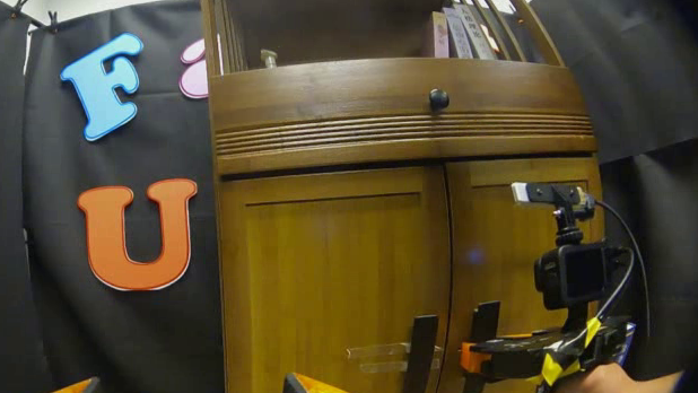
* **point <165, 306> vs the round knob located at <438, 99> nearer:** round knob located at <438, 99>
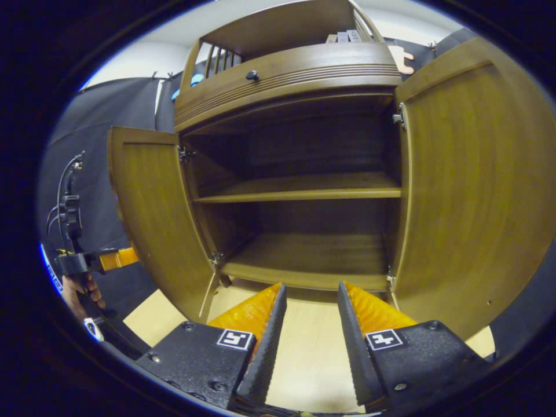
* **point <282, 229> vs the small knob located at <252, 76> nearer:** small knob located at <252, 76>
